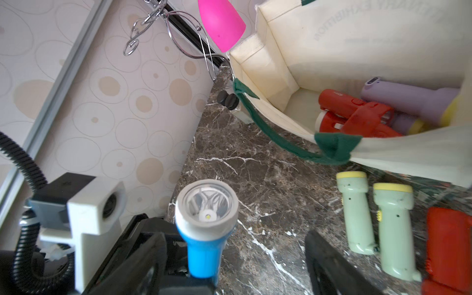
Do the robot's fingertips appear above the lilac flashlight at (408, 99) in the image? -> No.
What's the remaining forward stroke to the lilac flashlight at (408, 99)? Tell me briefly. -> 18.9 cm in the pointing direction.
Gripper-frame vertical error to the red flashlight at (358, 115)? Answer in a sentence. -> The red flashlight at (358, 115) is 1.8 cm up.
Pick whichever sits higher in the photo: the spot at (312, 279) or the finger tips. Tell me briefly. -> The finger tips are higher in the photo.
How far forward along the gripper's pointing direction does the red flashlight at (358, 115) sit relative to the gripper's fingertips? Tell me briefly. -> About 17.4 cm.
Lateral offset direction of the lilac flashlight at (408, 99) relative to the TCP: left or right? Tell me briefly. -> right
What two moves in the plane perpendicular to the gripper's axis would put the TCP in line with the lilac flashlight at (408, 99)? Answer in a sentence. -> Go 25.7 cm right and 3.7 cm up.
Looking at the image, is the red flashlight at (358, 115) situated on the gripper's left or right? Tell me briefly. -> Right, judging by the image.
